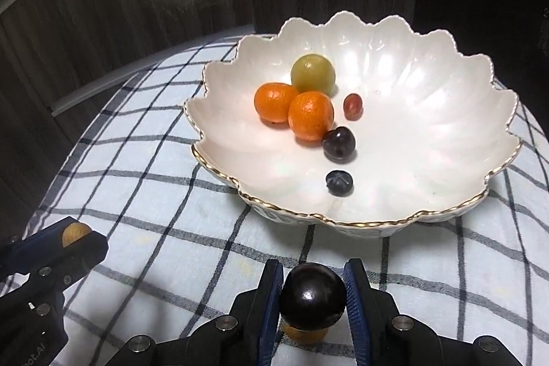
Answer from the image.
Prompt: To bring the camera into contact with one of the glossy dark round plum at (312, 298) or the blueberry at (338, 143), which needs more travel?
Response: The blueberry

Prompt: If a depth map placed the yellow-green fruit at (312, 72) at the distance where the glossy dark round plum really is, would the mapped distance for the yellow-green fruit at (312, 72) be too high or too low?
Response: Too low

